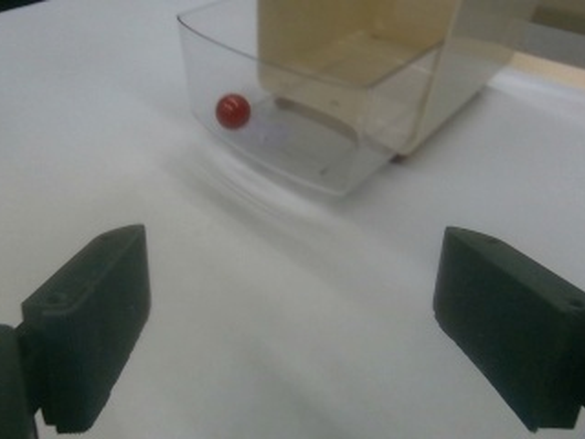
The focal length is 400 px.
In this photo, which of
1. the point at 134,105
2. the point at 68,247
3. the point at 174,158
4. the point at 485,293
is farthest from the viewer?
the point at 134,105

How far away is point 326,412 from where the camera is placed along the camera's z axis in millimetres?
158

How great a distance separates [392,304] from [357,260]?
0.029 m

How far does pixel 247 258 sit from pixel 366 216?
0.074 metres

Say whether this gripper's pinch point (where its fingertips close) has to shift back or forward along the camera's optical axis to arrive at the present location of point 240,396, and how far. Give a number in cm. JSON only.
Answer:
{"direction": "forward", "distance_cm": 4.6}

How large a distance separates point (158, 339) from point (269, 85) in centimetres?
12.6

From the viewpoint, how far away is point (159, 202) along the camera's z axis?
22.9 centimetres

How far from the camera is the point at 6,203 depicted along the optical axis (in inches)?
8.64

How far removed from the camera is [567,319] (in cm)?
6.5

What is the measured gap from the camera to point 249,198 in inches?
9.28

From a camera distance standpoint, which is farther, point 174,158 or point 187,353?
point 174,158

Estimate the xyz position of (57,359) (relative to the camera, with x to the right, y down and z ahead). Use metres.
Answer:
(-0.037, 0.022, 0.059)

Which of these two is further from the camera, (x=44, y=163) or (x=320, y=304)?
(x=44, y=163)

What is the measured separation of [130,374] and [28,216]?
119 mm

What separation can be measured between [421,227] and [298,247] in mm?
71

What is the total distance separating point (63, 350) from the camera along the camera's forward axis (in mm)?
58

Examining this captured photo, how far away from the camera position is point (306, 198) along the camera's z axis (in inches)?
9.41

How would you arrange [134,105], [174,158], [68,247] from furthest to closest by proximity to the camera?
[134,105]
[174,158]
[68,247]

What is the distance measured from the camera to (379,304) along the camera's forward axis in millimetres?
193

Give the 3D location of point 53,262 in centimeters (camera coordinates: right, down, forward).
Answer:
(-12.3, 2.2, 19.4)

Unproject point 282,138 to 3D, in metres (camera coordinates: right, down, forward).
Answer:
(-0.006, -0.041, 0.202)

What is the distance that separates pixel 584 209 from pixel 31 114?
0.377 metres

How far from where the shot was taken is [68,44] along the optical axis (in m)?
0.368

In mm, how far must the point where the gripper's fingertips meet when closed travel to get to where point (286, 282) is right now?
88

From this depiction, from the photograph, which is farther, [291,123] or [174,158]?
[174,158]

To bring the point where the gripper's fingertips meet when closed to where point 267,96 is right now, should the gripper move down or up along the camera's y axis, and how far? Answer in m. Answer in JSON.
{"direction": "up", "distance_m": 0.065}

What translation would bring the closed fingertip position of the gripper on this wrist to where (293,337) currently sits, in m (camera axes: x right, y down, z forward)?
(0.001, 0.046, 0.065)
